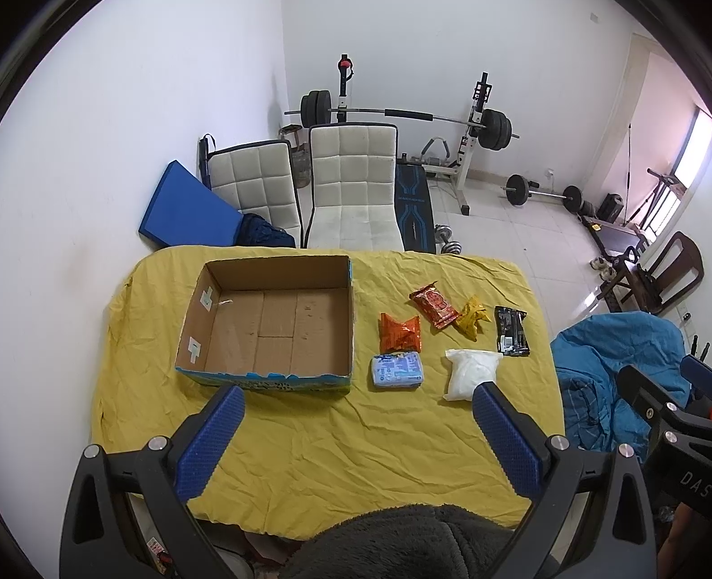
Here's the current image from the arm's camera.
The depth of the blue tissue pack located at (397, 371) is 51 centimeters.
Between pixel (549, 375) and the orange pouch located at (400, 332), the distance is 39 centimeters.
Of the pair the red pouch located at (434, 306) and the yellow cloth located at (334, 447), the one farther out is the red pouch.
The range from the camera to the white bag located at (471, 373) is 49 centimeters.
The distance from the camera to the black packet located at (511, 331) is 58 centimeters.
